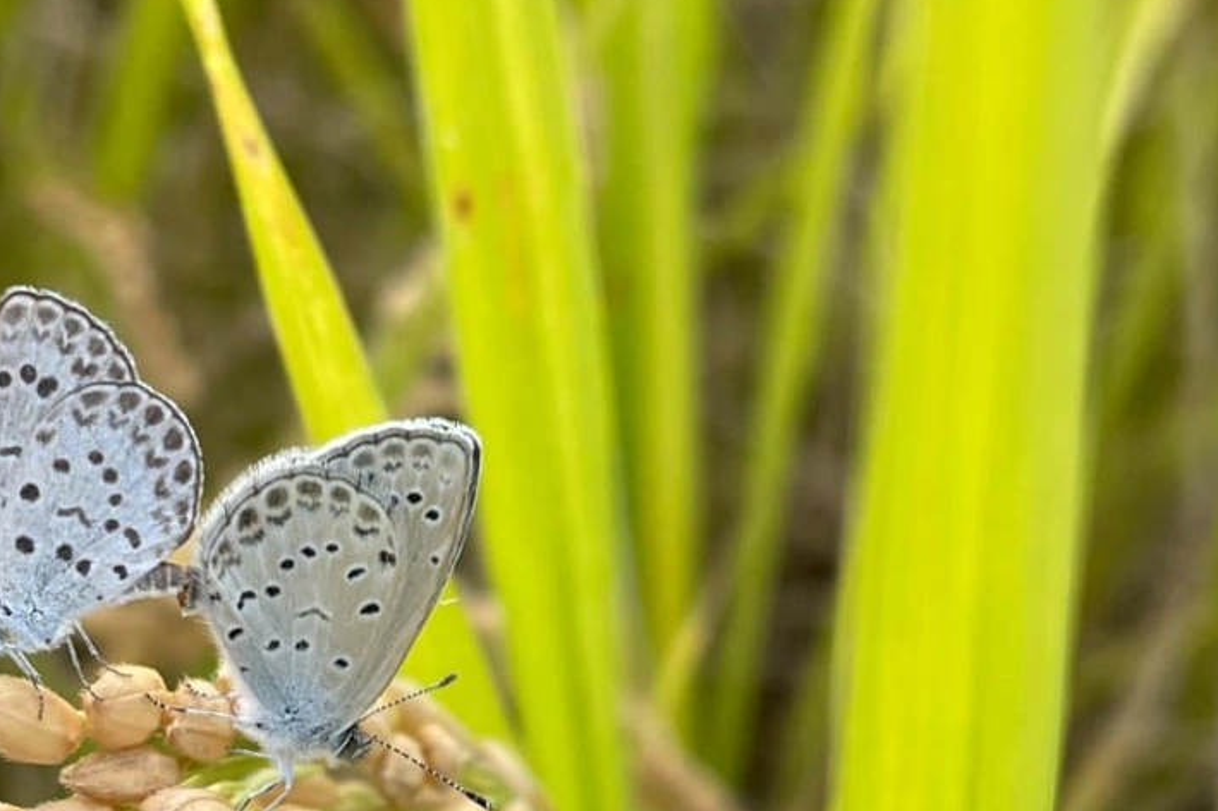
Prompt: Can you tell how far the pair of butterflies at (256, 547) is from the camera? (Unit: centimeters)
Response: 11.8 cm.

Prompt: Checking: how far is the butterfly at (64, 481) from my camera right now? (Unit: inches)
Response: 5.0 in.

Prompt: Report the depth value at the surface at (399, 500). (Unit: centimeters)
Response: 11.5 cm.

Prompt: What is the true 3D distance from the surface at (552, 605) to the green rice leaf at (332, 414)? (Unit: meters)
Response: 0.013 m.

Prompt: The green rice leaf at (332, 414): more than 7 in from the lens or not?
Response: No.

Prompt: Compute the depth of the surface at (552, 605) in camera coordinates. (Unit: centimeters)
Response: 13.3 cm.

